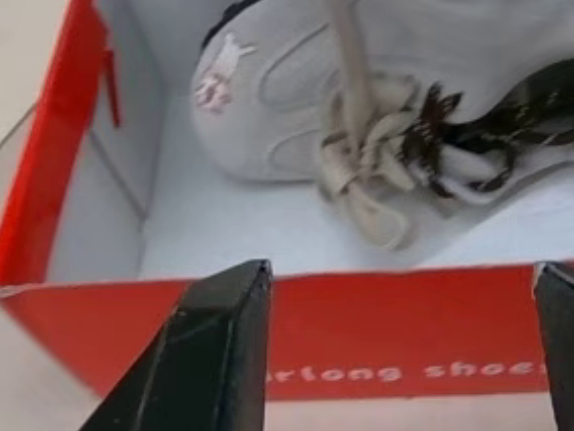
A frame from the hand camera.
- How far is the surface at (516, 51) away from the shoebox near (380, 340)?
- The distance is about 3.8 inches.
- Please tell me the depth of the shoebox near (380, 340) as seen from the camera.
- It's 8.5 inches away.
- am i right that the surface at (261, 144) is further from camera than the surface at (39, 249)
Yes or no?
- Yes
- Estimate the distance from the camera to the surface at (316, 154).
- It's about 11.0 inches away.
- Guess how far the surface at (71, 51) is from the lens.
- The camera is 10.1 inches from the surface at (71, 51).
